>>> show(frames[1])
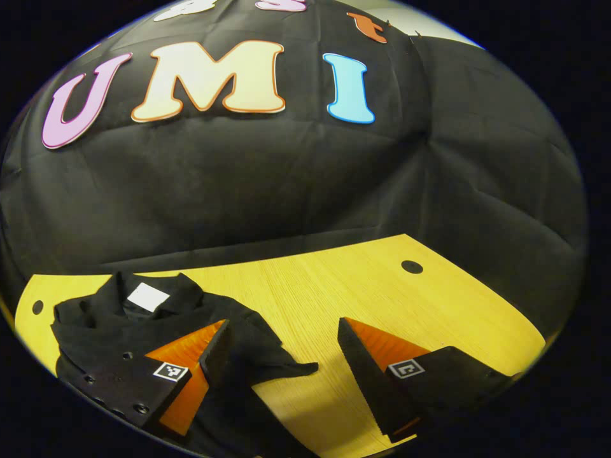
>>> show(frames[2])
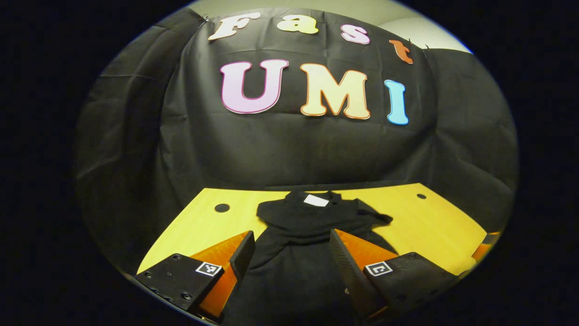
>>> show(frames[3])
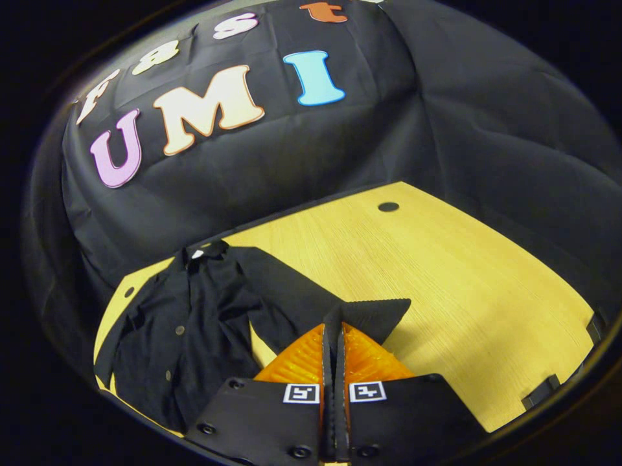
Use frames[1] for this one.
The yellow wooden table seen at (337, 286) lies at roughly 326 mm from the camera.
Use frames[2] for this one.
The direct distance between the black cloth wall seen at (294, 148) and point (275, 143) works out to 81 mm.
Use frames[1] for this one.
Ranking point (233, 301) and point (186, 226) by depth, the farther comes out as point (186, 226).
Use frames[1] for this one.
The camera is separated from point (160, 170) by 306 mm.
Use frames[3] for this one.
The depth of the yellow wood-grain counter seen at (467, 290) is 238 mm.
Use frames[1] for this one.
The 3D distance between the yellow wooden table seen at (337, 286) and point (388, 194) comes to 471 mm.
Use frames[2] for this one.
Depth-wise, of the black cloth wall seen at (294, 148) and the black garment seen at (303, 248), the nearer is the black garment.
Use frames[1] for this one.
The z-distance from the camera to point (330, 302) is 291 mm.
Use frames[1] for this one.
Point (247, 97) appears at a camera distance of 333 mm.
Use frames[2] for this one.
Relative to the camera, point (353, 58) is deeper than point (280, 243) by 299 mm.
